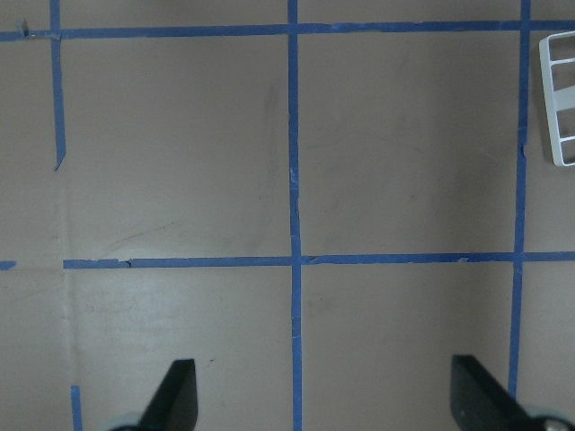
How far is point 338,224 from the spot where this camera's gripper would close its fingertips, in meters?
0.290

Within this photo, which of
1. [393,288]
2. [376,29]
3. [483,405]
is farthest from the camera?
[393,288]

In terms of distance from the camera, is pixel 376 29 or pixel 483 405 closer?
pixel 483 405

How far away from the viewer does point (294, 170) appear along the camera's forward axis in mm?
436

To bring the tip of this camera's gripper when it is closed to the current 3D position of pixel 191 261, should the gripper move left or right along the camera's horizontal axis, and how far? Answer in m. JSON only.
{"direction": "left", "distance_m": 0.116}

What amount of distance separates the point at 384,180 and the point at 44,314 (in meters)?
0.396

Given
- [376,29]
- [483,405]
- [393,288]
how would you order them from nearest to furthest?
[483,405] < [376,29] < [393,288]

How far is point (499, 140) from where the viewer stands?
43.2cm

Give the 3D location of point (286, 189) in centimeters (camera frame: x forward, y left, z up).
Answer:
(43.9, 0.2, 2.9)

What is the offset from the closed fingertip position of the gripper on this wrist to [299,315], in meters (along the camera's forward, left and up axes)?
(0.295, 0.000, -0.050)

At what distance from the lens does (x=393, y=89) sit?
42.6 centimetres

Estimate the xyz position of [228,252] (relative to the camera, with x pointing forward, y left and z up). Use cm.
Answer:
(44.7, 6.4, -3.9)

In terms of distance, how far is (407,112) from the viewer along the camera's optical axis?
429 mm

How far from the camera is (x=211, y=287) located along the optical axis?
1.483 feet

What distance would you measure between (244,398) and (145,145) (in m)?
0.297

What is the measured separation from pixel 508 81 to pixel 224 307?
380 mm

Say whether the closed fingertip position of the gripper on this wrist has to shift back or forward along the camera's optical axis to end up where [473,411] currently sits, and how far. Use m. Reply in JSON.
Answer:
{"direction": "back", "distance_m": 0.034}

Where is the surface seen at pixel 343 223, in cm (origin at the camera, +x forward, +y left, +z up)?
(44.3, -5.9, -0.7)

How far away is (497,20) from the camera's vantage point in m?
0.417

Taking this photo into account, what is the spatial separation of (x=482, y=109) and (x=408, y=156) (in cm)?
8.9

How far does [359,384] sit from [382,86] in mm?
323

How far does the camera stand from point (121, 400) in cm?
46.7

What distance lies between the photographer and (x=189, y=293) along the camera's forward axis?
0.453 meters

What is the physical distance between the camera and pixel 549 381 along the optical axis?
0.464 metres

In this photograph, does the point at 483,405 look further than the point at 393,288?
No

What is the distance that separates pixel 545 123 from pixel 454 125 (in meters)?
0.095
